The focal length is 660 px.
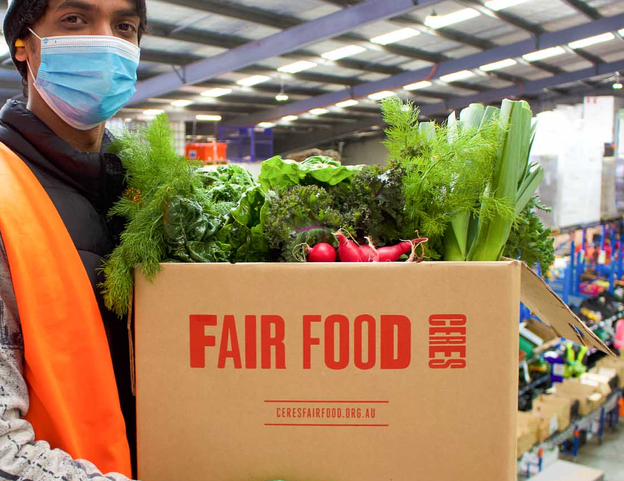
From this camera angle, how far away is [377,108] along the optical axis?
60.2ft

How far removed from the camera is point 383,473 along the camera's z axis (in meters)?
1.11

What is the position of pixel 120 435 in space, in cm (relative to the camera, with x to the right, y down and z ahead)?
(-32, 33, 112)

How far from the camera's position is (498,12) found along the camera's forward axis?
10.1 m

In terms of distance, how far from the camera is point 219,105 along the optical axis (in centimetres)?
1529

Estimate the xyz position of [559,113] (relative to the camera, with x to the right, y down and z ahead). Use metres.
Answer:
(2.80, -1.44, 7.42)

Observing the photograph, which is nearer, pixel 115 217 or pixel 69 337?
pixel 69 337

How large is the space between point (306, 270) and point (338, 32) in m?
8.21

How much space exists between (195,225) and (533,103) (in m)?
20.3

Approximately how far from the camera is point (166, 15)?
8.04m

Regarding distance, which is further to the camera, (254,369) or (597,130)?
(597,130)

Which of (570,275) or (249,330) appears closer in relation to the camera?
(249,330)

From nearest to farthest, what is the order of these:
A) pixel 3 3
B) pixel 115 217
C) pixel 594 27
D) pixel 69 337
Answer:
pixel 69 337
pixel 115 217
pixel 3 3
pixel 594 27

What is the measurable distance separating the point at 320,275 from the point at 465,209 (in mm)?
284

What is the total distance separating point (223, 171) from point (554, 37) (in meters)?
11.9

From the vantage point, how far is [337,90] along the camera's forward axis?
1499 cm

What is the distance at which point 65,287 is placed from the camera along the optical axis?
1.05 m

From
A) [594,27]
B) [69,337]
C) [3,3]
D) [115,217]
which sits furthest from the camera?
[594,27]

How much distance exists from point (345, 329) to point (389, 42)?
10472 millimetres

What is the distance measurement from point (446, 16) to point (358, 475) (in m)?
9.79

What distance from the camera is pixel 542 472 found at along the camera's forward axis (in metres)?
3.90

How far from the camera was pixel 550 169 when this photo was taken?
19.0 feet

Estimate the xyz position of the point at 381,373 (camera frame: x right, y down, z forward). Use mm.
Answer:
(116, 220, 1089)
